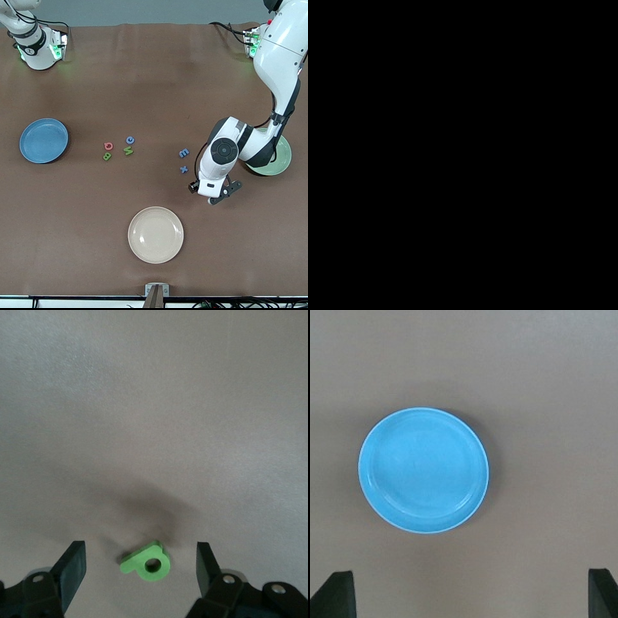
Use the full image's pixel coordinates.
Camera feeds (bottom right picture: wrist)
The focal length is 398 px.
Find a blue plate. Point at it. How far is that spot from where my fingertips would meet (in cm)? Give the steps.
Where the fingertips would meet: at (471, 576), depth ≈ 16.4 cm
Blue plate: at (423, 469), depth ≈ 61.8 cm
Forward = object depth - fingertip depth = 61.8 - 16.4 = 45.4 cm
Right of the fingertips ≈ -10.5 cm
Down from the fingertips ≈ -0.1 cm
Distance = √(forward² + right² + down²) = √(45.4² + (-10.5)² + (-0.1)²) = 46.6 cm
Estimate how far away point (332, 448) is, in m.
0.62
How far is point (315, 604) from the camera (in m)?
0.13
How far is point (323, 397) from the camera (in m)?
0.61
